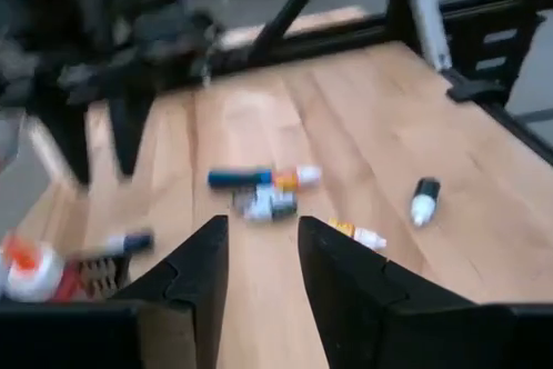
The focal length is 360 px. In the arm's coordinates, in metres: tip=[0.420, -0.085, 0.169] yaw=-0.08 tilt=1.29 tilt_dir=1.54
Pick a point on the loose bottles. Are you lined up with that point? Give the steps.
Loose bottles: pixel (263, 192)
Where the gripper would land if it went straight down: below the image
Error right in the image ~ -0.005 m
Error up in the image ~ 0.190 m
Image right, in the arm's axes = (cos(yaw), sin(yaw)) = (cos(-0.08), sin(-0.08)) = (0.997, -0.080)
Image up, in the arm's axes = (-sin(yaw), cos(yaw)) = (0.080, 0.997)
Move = error right * image right + error up * image up = -0.005 * (0.997, -0.080) + 0.190 * (0.080, 0.997) = (0.010, 0.190) m
New position = tip + move = (0.420, -0.085) + (0.010, 0.190) = (0.430, 0.105) m
Distance to move = sqrt(0.010**2 + 0.190**2) = 0.190 m
Lined up (within 0.02 m)? 0.190 >= 0.02, so no
